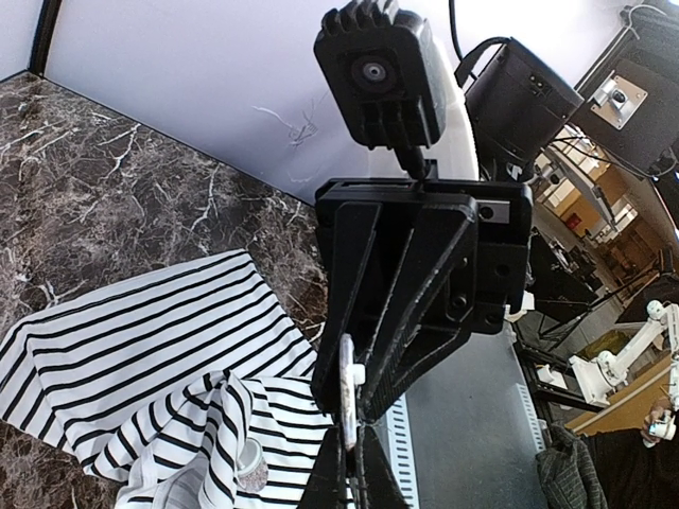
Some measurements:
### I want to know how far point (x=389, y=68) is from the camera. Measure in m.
About 0.107 m.

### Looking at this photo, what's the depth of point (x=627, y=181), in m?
About 3.441 m.

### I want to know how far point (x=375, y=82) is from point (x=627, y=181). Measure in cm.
About 499.3 cm.

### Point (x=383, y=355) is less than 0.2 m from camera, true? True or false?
True.

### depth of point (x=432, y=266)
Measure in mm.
About 119 mm.

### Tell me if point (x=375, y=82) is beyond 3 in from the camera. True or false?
True.

